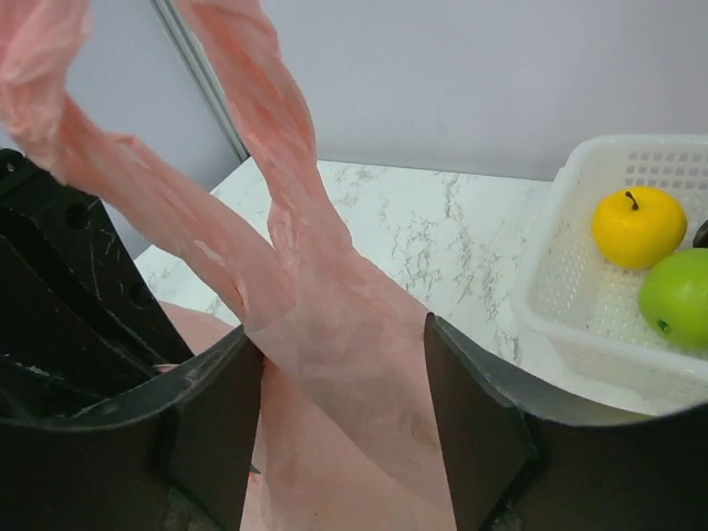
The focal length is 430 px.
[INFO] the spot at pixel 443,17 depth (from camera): 0.528 m
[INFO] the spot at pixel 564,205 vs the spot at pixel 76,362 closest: the spot at pixel 76,362
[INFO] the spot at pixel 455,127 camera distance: 0.632 m
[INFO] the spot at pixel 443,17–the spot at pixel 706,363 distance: 0.464 m
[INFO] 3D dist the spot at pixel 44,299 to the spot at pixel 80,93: 0.755 m
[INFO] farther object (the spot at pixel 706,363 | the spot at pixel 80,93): the spot at pixel 80,93
